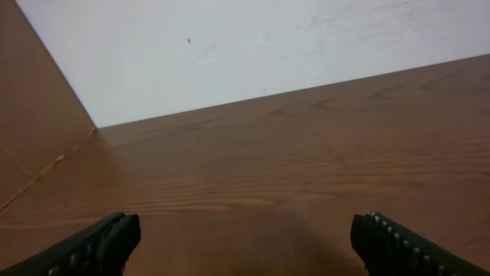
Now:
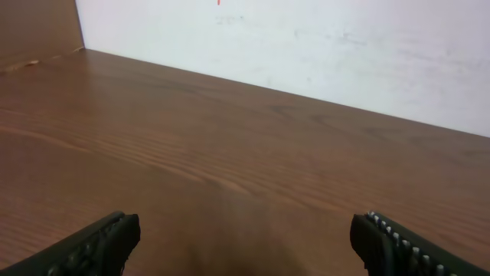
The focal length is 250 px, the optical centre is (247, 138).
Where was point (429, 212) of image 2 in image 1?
[464, 154]
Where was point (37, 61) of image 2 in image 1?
[62, 156]
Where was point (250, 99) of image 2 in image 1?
[251, 113]
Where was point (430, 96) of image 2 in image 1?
[425, 37]
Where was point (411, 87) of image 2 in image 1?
[401, 36]
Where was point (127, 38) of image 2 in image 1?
[127, 105]
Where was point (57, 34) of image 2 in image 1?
[70, 126]
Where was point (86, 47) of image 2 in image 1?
[97, 127]
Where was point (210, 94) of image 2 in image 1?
[213, 124]
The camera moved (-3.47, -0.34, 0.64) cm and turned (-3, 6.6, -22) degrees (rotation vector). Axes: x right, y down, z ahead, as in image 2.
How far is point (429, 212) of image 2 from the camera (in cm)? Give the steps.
Same point in image 1: (464, 154)
Lens distortion: small
Without the rotation = (464, 154) rotated by (3, -6.6, 22) degrees = (400, 208)
Parallax in x = 400 - 429 = -29 px
Pixels from centre = 400 - 247 = 153 px
Depth = (focal length * move right - pixels from centre * move ahead) / parallax = (250 * (-3.47) - 153 * 0.64) / (-29) = (-867.5 - 97.92) / (-29) = -965.42 / (-29) = 33.3 cm
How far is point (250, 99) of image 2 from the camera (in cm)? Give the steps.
Same point in image 1: (251, 113)
Lens distortion: small
Without the rotation = (251, 113) rotated by (3, -6.6, 22) degrees = (234, 98)
Parallax in x = 234 - 250 = -16 px
Pixels from centre = 234 - 247 = -13 px
Depth = (focal length * move right - pixels from centre * move ahead) / parallax = (250 * (-3.47) - (-13) * 0.64) / (-16) = (-867.5 - (-8.32)) / (-16) = -859.18 / (-16) = 53.7 cm
